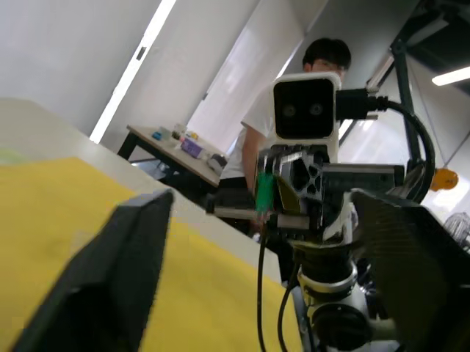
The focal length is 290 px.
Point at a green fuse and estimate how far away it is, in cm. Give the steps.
Position in the image: (265, 197)
Endpoints: (264, 211), (266, 173)
Span in pixels = sqrt((266 - 264)**2 + (211 - 173)**2) = 38 px
Real span ~ 1.6 cm
Distance from the camera = focal length * real span / span in pixels = 290 * 1.6 / 38 = 12.2 cm
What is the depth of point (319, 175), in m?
0.155
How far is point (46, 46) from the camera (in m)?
0.864
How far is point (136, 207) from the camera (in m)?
0.078
